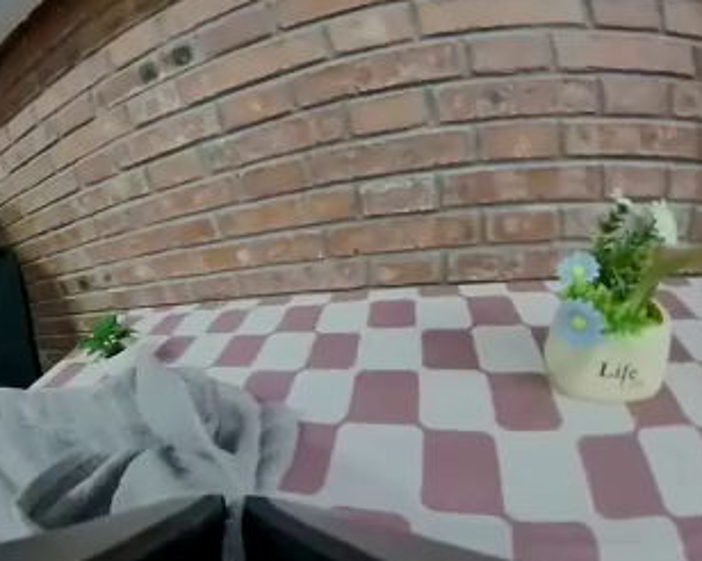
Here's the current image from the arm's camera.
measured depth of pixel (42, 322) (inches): 30.3
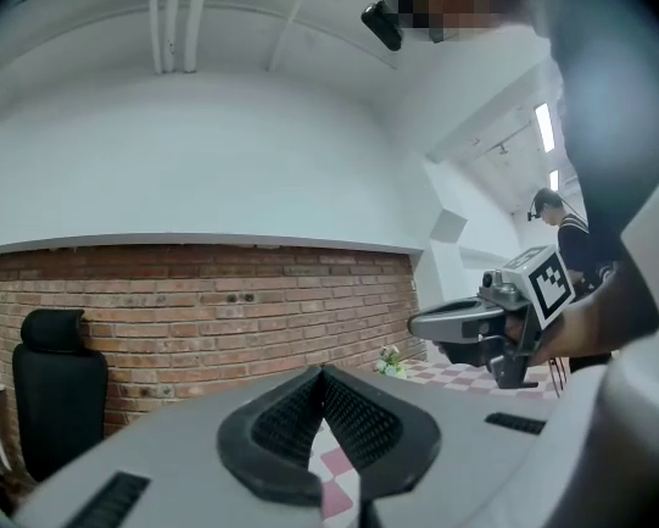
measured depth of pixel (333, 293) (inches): 36.4
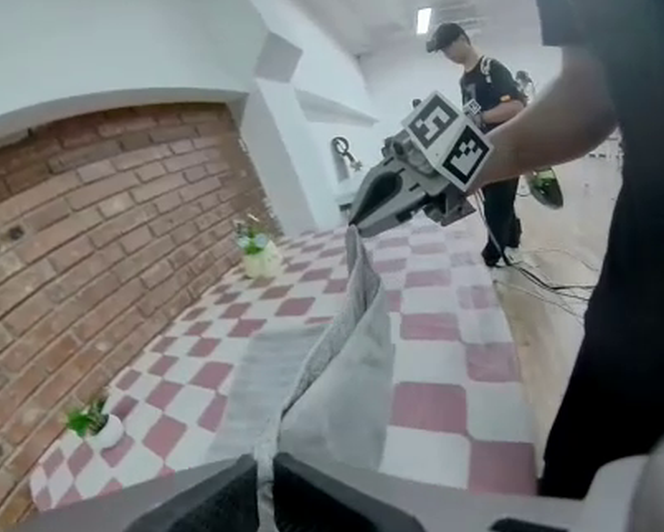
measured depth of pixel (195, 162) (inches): 34.9
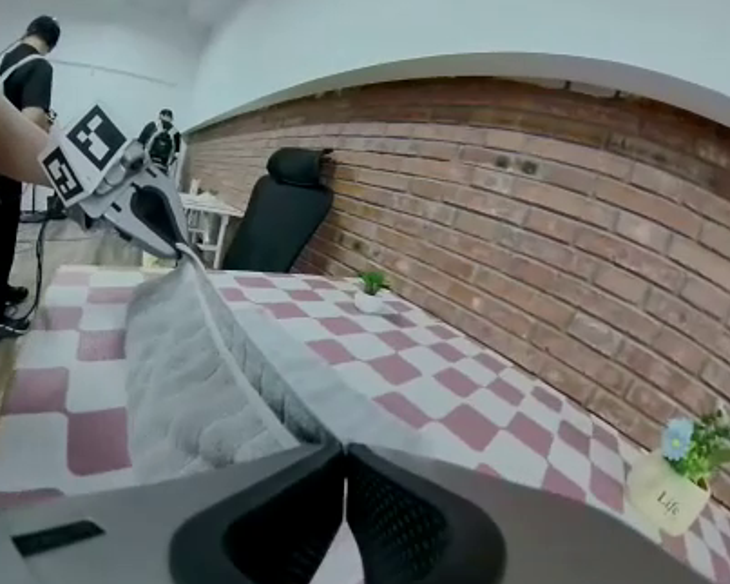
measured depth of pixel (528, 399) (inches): 17.6
